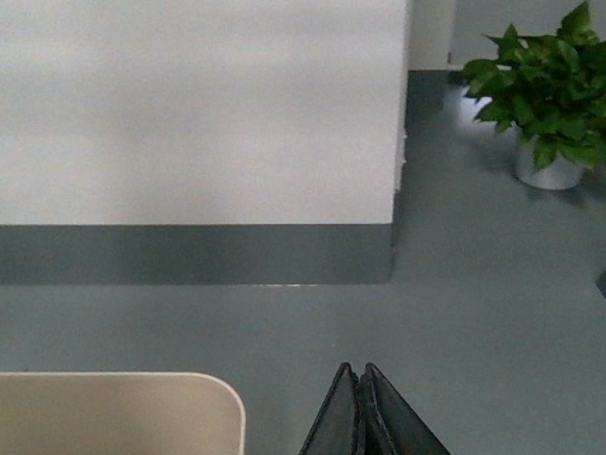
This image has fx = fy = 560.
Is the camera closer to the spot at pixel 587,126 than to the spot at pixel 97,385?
No
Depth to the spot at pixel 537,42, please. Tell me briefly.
Close to 1248 millimetres.
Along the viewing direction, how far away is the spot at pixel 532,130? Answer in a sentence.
Its depth is about 1177 millimetres.
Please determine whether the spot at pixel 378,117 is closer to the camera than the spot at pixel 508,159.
Yes
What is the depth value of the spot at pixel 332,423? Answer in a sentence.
It's roughly 79 millimetres from the lens.
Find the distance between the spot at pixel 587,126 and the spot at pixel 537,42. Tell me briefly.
Estimated: 230 millimetres.
